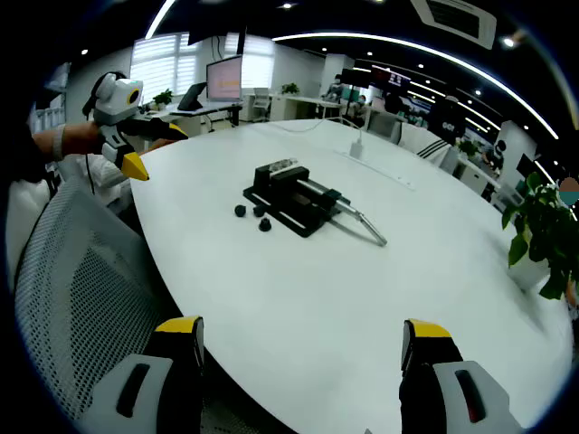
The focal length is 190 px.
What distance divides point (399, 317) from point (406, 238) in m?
0.16

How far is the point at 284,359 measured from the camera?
146 millimetres

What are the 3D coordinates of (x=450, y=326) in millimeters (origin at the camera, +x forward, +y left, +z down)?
(175, -209, 132)

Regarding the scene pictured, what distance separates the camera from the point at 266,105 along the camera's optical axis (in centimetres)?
372.9

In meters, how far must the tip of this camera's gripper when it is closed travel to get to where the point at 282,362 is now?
0.06

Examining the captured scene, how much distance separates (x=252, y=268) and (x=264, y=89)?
485.0 centimetres

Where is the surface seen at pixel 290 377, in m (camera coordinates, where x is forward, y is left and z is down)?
(0.134, 0.007, 0.130)

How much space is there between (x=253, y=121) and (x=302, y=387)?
4923mm

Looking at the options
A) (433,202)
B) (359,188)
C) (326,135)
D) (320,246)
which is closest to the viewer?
(320,246)

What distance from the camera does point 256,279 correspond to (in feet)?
0.68

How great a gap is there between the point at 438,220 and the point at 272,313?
42.6 centimetres

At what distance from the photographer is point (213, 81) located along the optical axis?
0.73 m

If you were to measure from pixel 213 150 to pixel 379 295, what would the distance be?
0.55 m

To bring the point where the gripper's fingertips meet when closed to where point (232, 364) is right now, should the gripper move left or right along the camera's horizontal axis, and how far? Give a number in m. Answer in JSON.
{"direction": "left", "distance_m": 0.064}

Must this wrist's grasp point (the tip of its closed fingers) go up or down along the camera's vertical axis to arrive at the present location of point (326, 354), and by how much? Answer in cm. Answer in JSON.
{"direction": "down", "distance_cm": 5.6}

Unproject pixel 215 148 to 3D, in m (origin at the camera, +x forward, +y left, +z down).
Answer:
(0.501, 0.248, -0.246)

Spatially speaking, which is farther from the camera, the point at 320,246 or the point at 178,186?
the point at 178,186

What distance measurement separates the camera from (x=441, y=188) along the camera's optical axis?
21.89 inches

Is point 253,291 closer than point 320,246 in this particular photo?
Yes

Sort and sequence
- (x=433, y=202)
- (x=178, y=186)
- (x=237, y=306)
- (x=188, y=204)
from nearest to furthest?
(x=237, y=306) < (x=188, y=204) < (x=178, y=186) < (x=433, y=202)

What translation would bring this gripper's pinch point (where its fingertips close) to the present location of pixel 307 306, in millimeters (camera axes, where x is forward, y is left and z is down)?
(66, -5, 19)

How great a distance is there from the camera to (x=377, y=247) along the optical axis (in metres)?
0.28

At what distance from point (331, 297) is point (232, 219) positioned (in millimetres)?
181

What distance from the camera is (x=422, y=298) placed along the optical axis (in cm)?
21.0

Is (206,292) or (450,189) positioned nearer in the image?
(206,292)

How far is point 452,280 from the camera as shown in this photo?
238 millimetres

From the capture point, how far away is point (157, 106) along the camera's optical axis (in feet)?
6.57
